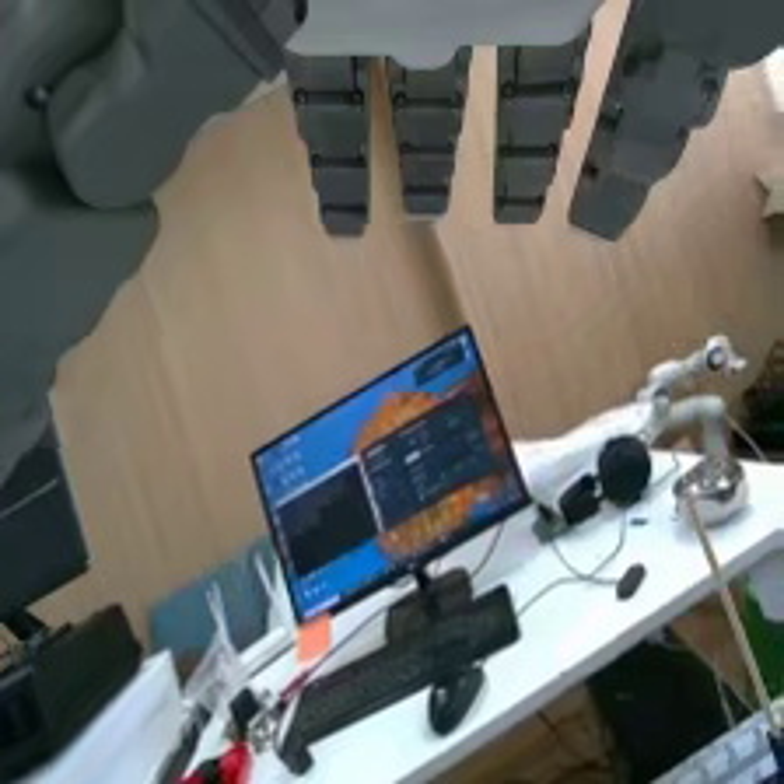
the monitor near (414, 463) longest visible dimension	21.1 in
